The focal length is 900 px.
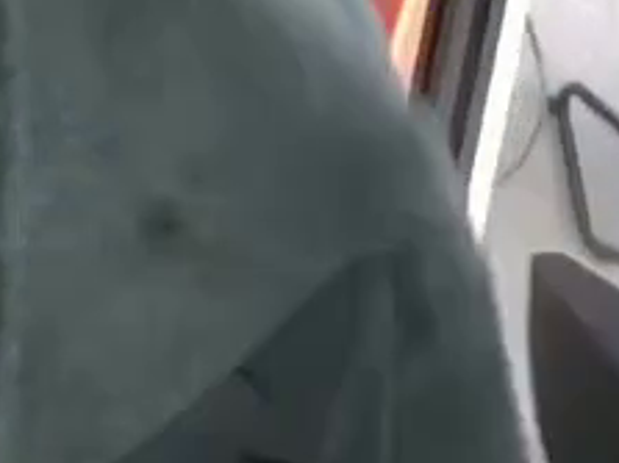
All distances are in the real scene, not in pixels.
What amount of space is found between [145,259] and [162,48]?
32mm

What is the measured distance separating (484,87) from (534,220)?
1.186 meters

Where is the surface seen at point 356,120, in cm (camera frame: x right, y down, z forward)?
(0.7, -1.6, 12.9)

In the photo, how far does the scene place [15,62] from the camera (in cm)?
13.3

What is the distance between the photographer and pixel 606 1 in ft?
4.721

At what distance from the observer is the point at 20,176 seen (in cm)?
13.5

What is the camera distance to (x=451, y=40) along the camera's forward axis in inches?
11.62

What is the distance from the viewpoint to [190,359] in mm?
140

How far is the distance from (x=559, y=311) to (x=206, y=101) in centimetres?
6.5

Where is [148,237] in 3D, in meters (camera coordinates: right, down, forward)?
(-0.024, 0.000, 0.137)

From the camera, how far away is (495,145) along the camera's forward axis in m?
0.296

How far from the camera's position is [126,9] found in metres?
0.133

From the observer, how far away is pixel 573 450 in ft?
0.291

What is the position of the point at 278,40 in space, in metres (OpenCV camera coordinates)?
(-0.004, -0.028, 0.130)

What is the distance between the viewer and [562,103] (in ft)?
4.651

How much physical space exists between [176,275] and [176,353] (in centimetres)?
1.2

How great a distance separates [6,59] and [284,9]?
0.041 metres
